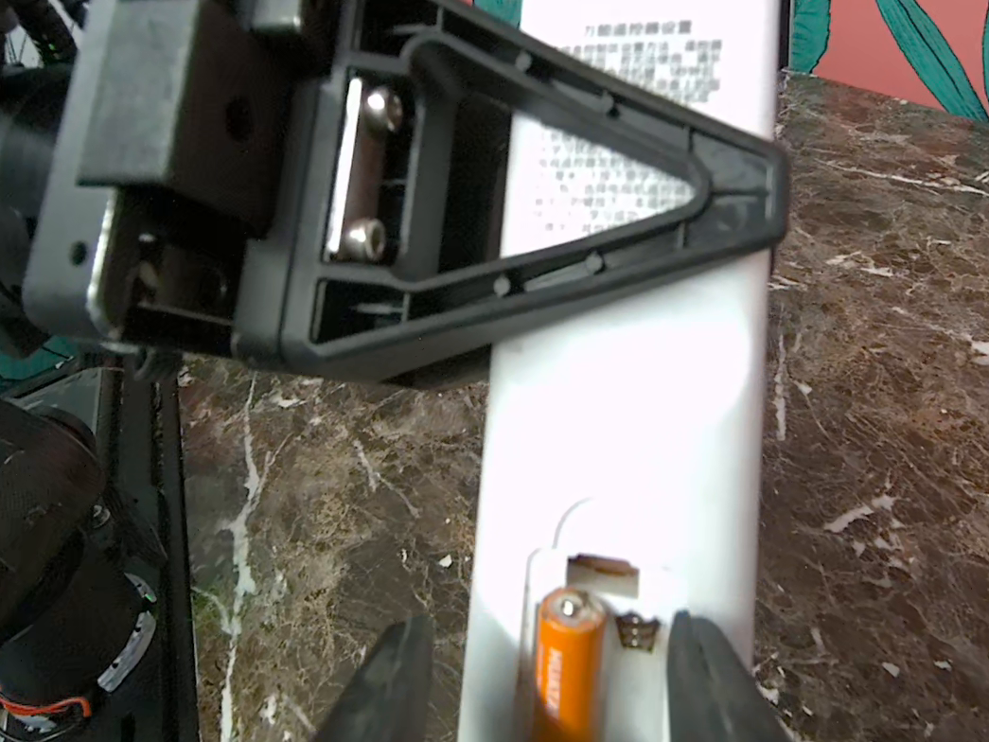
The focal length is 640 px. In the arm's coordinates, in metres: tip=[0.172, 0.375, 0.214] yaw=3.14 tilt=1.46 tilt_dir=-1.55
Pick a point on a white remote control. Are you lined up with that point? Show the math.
White remote control: pixel (634, 390)
Spot straight below the gripper: (545, 681)
Error right in the image ≈ 0.020 m
Error up in the image ≈ 0.031 m
Image right, in the arm's axes = (cos(yaw), sin(yaw)) = (cos(3.14), sin(3.14)) = (-1.000, 0.002)
Image up, in the arm's axes = (-sin(yaw), cos(yaw)) = (-0.002, -1.000)
Move = error right × image right + error up × image up = 0.020 × (-1.000, 0.002) + 0.031 × (-0.002, -1.000) = (-0.020, -0.031) m
Goal = tip + move = (0.172, 0.375) + (-0.020, -0.031) = (0.152, 0.344) m
Distance to move = √((-0.020)² + (-0.031)²) = 0.037 m
Lined up (within 0.02 m)? 0.037 ≥ 0.02, so no
